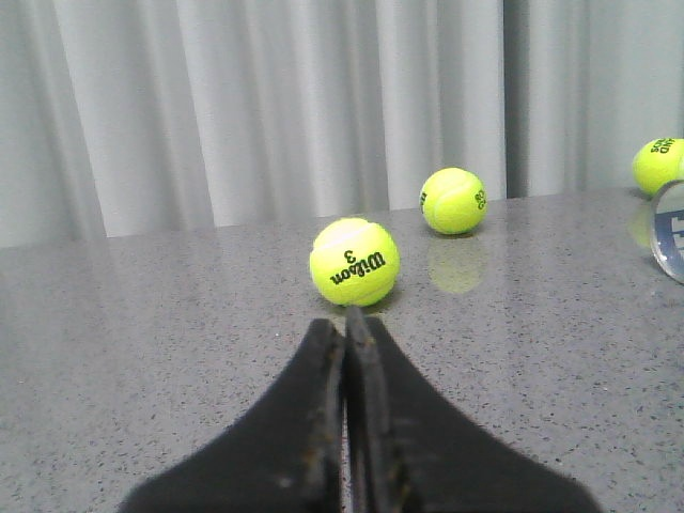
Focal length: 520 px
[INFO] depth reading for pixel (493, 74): 0.62 metres
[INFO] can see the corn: no
